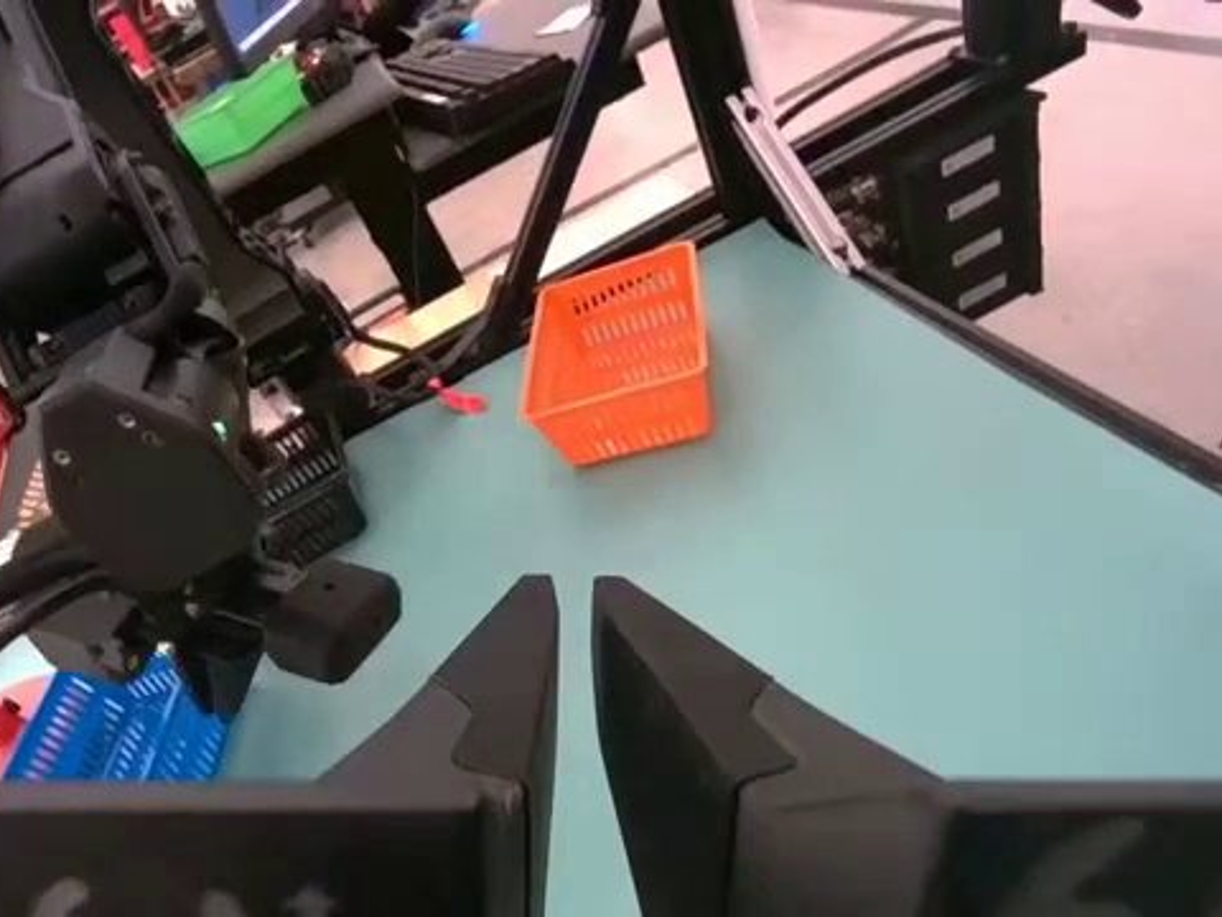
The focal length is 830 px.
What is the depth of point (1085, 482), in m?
0.36
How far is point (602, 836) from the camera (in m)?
0.34
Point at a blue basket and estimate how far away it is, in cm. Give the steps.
Location: (110, 729)
Endpoints: (31, 718), (217, 718)
Apparent size = 217 - 31 = 186 px
Physical size: about 10.7 cm
Depth = focal length * physical size / apparent size = 830 * 10.7 / 186 = 47.7 cm
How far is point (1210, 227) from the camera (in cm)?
151.7
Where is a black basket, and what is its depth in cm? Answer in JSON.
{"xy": [314, 510], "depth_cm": 54.4}
